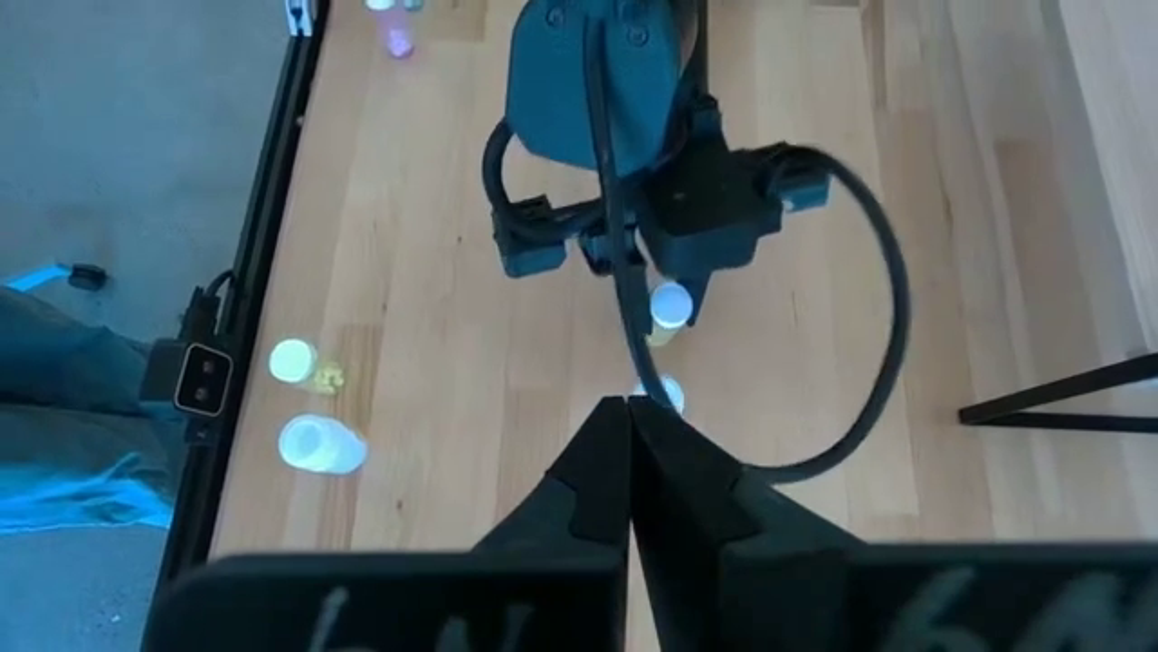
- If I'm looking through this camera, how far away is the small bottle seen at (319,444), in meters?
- 0.348 metres
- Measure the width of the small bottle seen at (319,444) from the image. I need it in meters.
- 0.034 metres
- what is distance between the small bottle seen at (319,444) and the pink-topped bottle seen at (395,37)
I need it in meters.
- 0.348 metres
